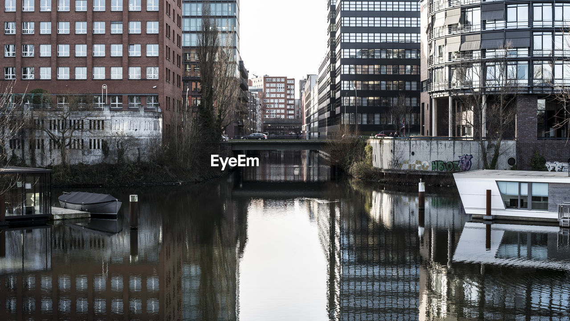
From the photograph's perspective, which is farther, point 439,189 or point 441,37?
point 441,37

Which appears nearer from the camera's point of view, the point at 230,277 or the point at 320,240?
the point at 230,277

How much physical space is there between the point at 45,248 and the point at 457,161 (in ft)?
136

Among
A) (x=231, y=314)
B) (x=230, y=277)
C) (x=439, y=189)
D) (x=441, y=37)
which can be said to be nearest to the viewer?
(x=231, y=314)

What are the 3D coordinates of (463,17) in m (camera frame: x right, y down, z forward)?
(19.07, -15.31, 59.56)

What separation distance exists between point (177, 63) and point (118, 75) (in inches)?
473

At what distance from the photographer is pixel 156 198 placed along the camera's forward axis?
45469mm

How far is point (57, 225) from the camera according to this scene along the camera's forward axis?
30.9 metres

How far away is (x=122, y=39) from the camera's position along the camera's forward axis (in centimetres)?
6806

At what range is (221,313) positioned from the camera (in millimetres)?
16469

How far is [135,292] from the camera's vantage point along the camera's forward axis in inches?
722

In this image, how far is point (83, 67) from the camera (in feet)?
223

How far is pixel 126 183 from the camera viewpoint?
5531 centimetres

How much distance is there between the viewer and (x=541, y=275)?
66.9ft

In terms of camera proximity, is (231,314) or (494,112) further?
(494,112)

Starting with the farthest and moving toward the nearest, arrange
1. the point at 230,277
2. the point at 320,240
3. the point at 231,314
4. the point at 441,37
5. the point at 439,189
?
the point at 441,37 → the point at 439,189 → the point at 320,240 → the point at 230,277 → the point at 231,314

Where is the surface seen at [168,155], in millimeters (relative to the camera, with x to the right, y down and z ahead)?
(-12443, -545, 59281)

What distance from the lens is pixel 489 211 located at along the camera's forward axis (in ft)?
104

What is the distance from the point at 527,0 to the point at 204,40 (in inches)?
1409

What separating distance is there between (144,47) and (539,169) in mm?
46579

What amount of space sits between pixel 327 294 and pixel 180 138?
43828 millimetres

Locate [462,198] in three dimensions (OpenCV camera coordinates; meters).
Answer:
(10.55, 2.24, 33.19)

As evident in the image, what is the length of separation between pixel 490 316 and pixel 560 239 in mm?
12801
